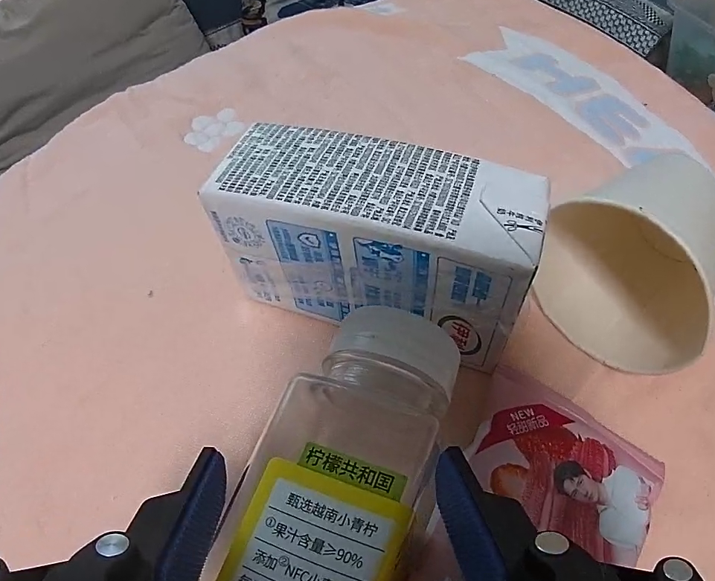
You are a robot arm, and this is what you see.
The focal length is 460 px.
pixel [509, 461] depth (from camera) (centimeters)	12.3
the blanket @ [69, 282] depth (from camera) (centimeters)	21.4
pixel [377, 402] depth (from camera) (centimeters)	10.8
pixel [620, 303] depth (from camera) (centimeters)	17.6
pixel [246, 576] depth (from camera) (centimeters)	8.3
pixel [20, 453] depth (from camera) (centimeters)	16.0
